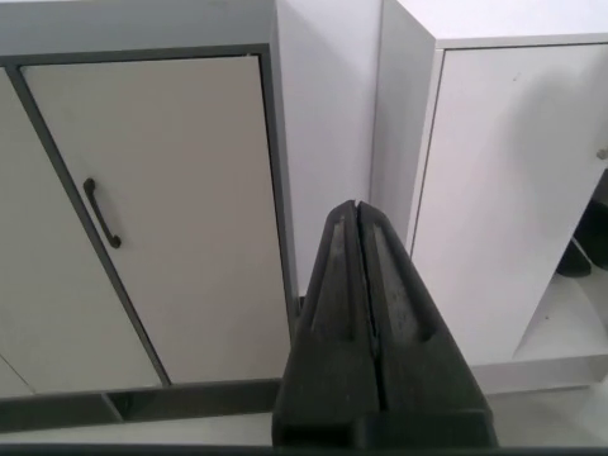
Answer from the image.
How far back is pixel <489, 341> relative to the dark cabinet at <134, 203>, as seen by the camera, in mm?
about 215 mm
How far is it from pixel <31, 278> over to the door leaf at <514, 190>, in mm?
about 617 mm
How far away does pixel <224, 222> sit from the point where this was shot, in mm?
about 500 mm
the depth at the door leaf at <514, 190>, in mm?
about 482 mm
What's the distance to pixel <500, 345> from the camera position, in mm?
about 705 mm
